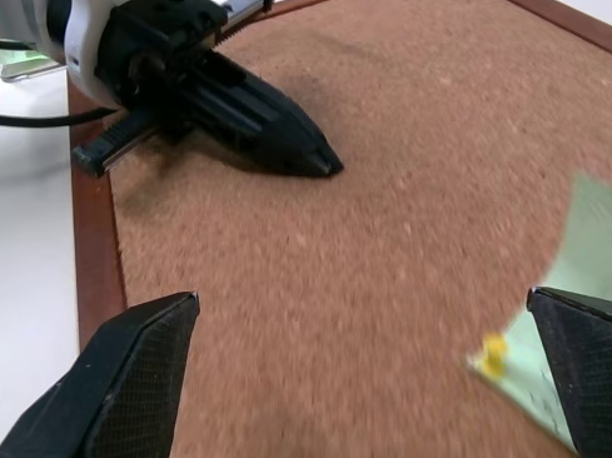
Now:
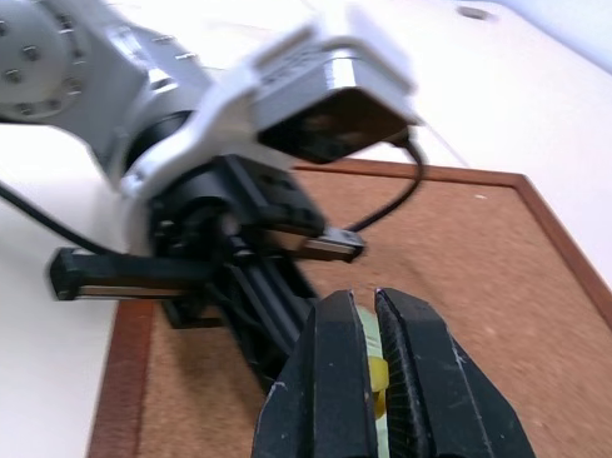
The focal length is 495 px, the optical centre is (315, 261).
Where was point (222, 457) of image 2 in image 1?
[203, 258]
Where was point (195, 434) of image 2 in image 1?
[173, 251]
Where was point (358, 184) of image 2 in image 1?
[279, 22]
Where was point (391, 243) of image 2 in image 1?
[324, 52]
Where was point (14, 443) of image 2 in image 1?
[18, 320]
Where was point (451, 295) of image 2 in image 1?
[397, 68]
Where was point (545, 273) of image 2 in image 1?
[491, 18]
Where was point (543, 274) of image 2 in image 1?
[490, 19]
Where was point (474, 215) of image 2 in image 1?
[405, 2]
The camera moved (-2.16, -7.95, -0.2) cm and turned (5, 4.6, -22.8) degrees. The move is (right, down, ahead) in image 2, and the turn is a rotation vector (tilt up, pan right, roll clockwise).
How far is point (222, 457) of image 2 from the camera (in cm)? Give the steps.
Same point in image 1: (203, 258)
Lens distortion: small
With the camera's turn undone = (203, 258) rotated by (-5, -4.6, 22.8) degrees = (163, 248)
Shift in y = 248 - 457 = -209 px
Pixels from centre = 248 - 261 = -13 px
Depth = (focal length * move down - pixels from centre * move ahead) / shift = (495 * (-7.95) - (-13) * (-0.2)) / (-209) = (-3935.25 - 2.6) / (-209) = -3937.85 / (-209) = 18.8 cm
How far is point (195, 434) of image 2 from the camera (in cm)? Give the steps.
Same point in image 1: (173, 251)
Lens distortion: small
With the camera's turn undone = (173, 251) rotated by (-5, -4.6, 22.8) degrees = (137, 230)
Shift in y = 230 - 434 = -204 px
Pixels from centre = 230 - 261 = -31 px
Depth = (focal length * move down - pixels from centre * move ahead) / shift = (495 * (-7.95) - (-31) * (-0.2)) / (-204) = (-3935.25 - 6.2) / (-204) = -3941.45 / (-204) = 19.3 cm
